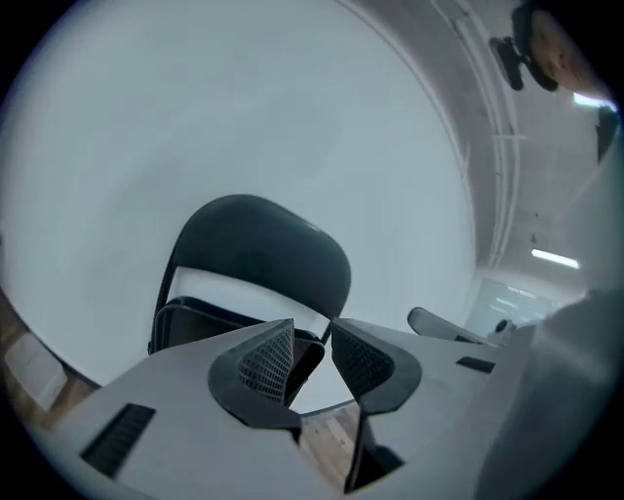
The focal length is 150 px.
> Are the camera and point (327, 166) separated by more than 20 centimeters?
Yes.
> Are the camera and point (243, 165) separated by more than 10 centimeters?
Yes.
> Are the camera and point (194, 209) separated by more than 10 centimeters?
Yes.
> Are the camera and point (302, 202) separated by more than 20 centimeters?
Yes.
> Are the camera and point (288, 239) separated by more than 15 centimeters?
Yes.
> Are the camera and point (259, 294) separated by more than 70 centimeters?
No.
